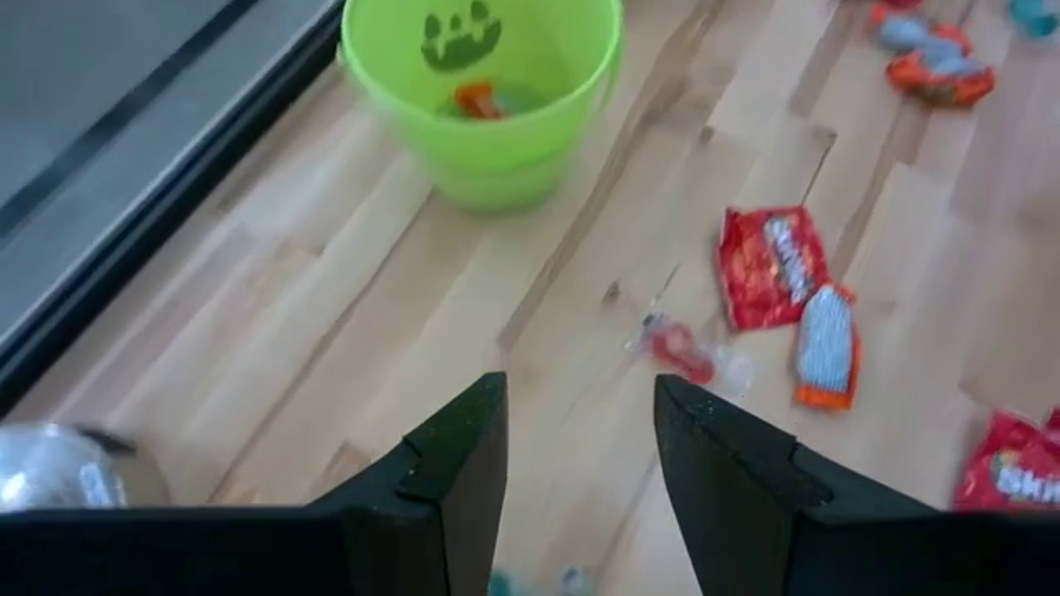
End to end, the narrow orange-edged packet near column 830, row 341 spans about 7.5 centimeters.
The distance from the camera to the red candy packet near column 1011, row 480 is 30.2 centimeters.
A straight line from the green cup near column 424, row 47 to the red candy packet near column 1011, row 480 would be 44.1 centimeters long.
The camera is separated from the green cup by 35.4 centimeters.
